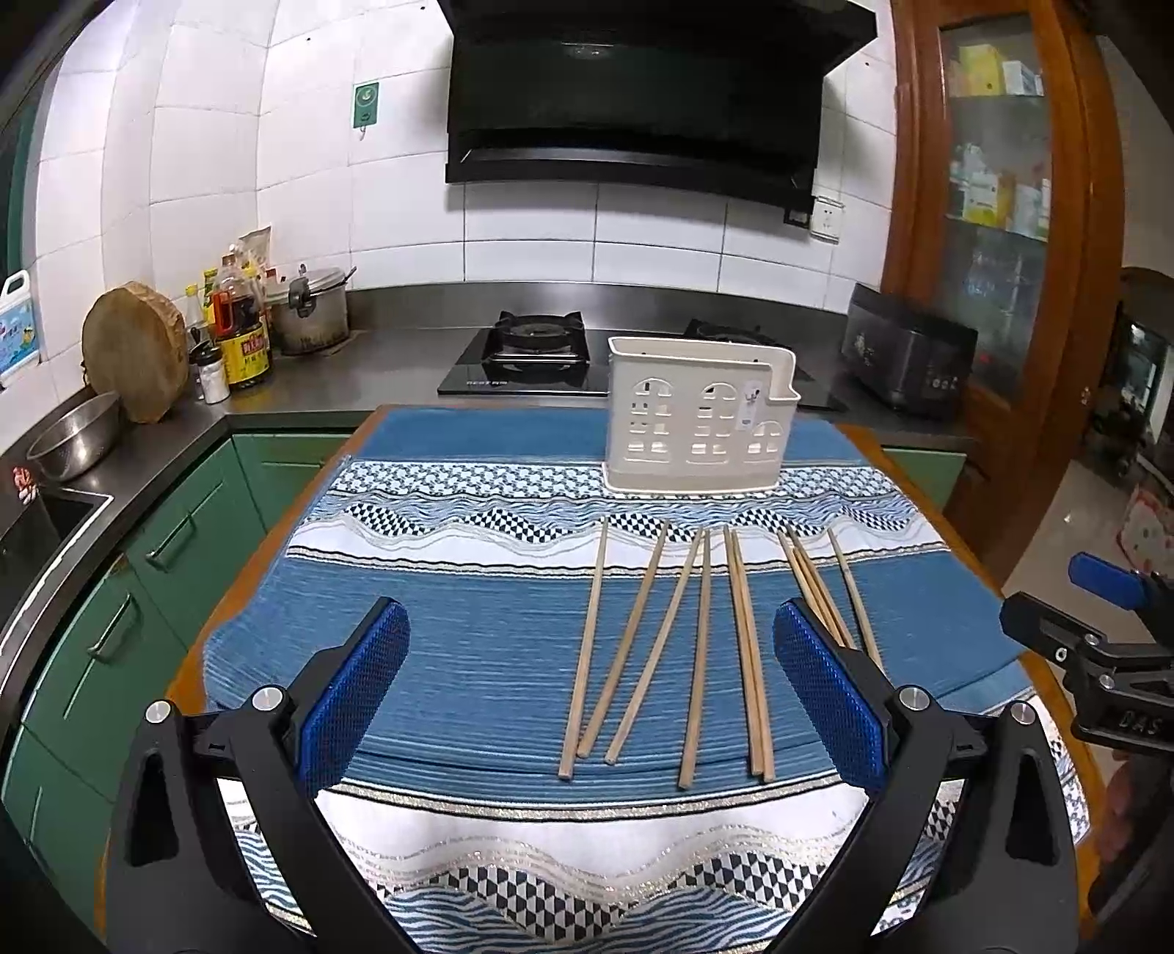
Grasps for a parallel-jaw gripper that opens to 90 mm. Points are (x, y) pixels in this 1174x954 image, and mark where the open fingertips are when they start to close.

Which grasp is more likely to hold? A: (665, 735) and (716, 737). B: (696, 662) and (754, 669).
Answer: A

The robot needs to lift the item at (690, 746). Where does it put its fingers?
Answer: [[666, 677], [727, 685]]

